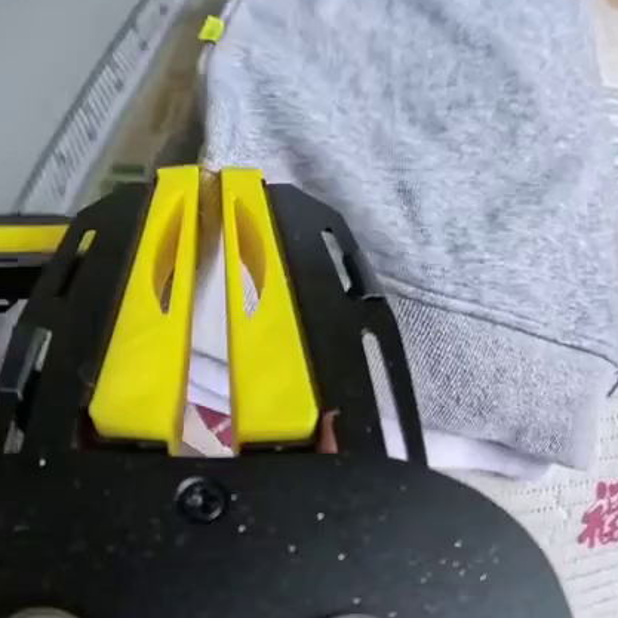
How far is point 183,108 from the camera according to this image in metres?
0.32

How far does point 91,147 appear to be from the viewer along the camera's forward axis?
0.31m

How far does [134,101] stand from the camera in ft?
1.07

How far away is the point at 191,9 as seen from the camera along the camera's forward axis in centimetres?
35.7
